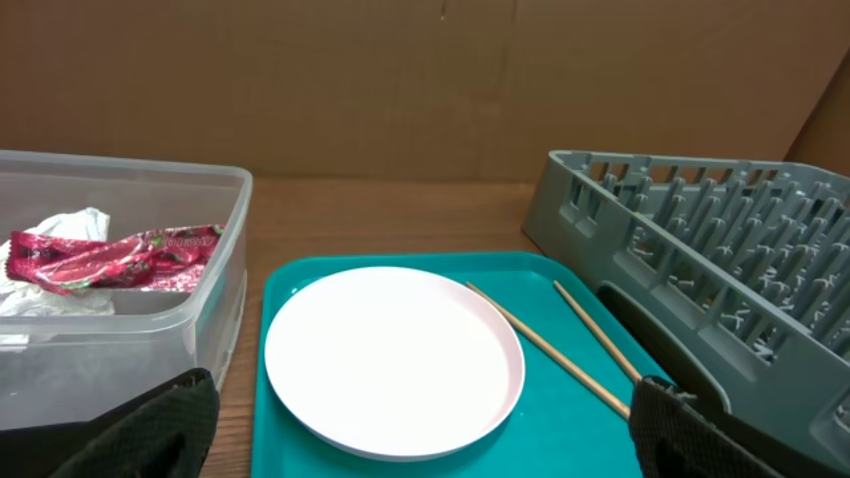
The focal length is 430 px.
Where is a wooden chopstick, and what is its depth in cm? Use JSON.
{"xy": [545, 345], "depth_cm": 35.9}
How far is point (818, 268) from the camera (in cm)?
43.8
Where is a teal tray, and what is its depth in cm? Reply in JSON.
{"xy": [562, 436], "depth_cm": 29.1}
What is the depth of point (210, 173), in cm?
33.1
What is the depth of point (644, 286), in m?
0.379
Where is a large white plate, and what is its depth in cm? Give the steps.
Position in the image: (396, 363)
Opposite edges: (266, 363), (523, 363)
Span in the image = 523 - 266 = 257 px
True span ~ 18.2 cm
Depth = focal length * true span / span in the image = 430 * 18.2 / 257 = 30.5 cm
